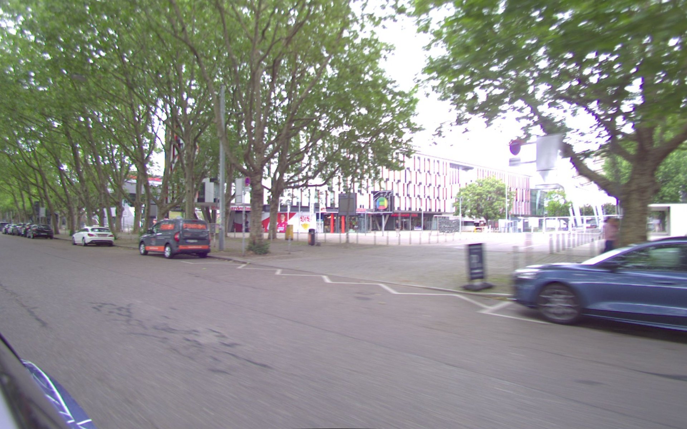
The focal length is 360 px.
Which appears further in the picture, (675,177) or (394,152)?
(675,177)

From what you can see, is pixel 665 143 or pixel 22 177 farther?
pixel 22 177

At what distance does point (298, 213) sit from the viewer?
5719cm

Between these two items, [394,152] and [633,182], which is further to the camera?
[394,152]

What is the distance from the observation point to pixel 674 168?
5113 cm

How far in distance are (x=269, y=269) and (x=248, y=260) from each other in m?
2.79

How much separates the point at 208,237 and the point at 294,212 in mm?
41578

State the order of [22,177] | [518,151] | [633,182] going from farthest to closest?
[22,177], [633,182], [518,151]

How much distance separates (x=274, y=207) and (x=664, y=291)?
976 inches

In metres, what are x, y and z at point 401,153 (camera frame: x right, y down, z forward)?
(4.21, -3.86, 23.76)

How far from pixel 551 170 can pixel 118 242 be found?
33035mm

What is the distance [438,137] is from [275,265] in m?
9.35

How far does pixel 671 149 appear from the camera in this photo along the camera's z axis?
12.6 metres

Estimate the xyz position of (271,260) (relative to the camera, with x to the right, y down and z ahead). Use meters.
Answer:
(-2.93, 2.02, 15.63)

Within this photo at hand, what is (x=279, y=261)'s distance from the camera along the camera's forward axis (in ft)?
50.8

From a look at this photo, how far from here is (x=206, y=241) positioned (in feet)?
54.1

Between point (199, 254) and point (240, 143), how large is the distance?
12145 mm

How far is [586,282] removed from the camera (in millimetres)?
5614

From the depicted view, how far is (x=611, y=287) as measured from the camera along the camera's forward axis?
5.38 metres

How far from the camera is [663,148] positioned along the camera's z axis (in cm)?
1357

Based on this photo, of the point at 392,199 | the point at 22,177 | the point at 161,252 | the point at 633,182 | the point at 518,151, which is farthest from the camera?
the point at 22,177

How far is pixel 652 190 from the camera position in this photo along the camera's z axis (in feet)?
42.9

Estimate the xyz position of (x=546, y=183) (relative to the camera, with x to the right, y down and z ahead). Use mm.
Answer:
(4851, -671, 8312)
